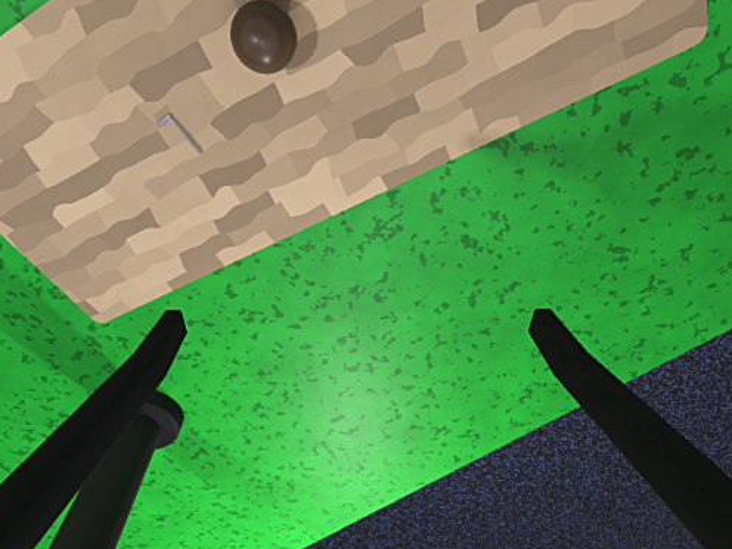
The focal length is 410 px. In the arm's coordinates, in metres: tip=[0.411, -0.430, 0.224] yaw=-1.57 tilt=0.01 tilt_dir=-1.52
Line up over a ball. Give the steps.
Ball: pixel (263, 36)
Going straight down, the gripper lands at: (344, 124)
Gap right in the picture ≈ -0.050 m
Gap up in the picture ≈ 0.062 m
Picture right, in the arm's axes = (cos(yaw), sin(yaw)) = (cos(-1.57), sin(-1.57)) = (0.001, -1.000)
Picture up, in the arm's axes = (-sin(yaw), cos(yaw)) = (1.000, 0.001)
Move = gap right * picture right + gap up * picture up = -0.050 * (0.001, -1.000) + 0.062 * (1.000, 0.001) = (0.062, 0.050) m
New position = tip + move = (0.411, -0.430) + (0.062, 0.050) = (0.473, -0.380) m
Distance to move = sqrt(0.062^2 + 0.050^2) = 0.080 m
Lined up before the move (within 0.02 m)? 0.080 >= 0.02, so no
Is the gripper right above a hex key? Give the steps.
Hex key: pixel (168, 117)
Going straight down, the gripper lands at: (344, 124)
Gap right in the picture ≈ -0.133 m
Gap up in the picture ≈ 0.007 m
Picture right, in the arm's axes = (cos(yaw), sin(yaw)) = (cos(-1.57), sin(-1.57)) = (0.001, -1.000)
Picture up, in the arm's axes = (-sin(yaw), cos(yaw)) = (1.000, 0.001)
Move = gap right * picture right + gap up * picture up = -0.133 * (0.001, -1.000) + 0.007 * (1.000, 0.001) = (0.007, 0.133) m
New position = tip + move = (0.411, -0.430) + (0.007, 0.133) = (0.418, -0.297) m
Distance to move = sqrt(0.007^2 + 0.133^2) = 0.133 m
Lined up (within 0.02 m)? 0.133 >= 0.02, so no
